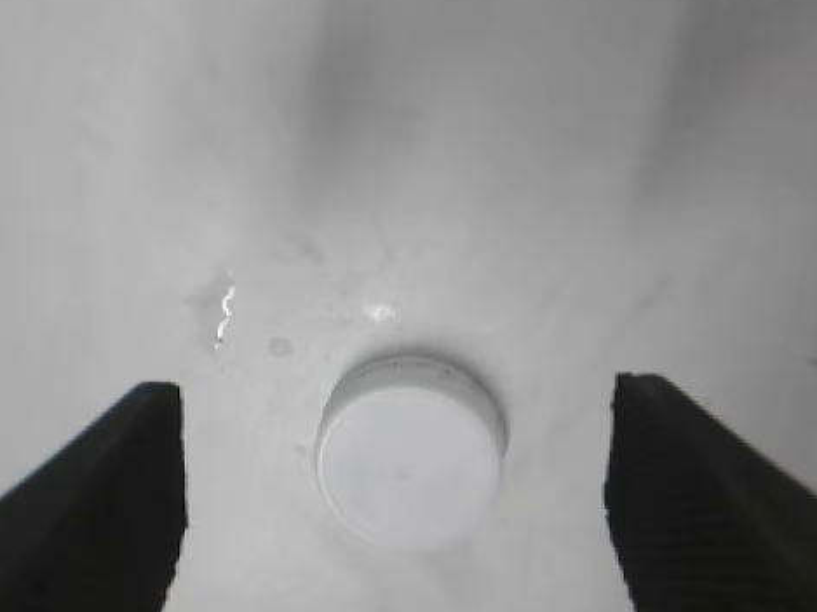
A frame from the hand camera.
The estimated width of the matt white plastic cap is 3.7cm.
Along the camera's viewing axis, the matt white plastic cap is 17.6cm out.
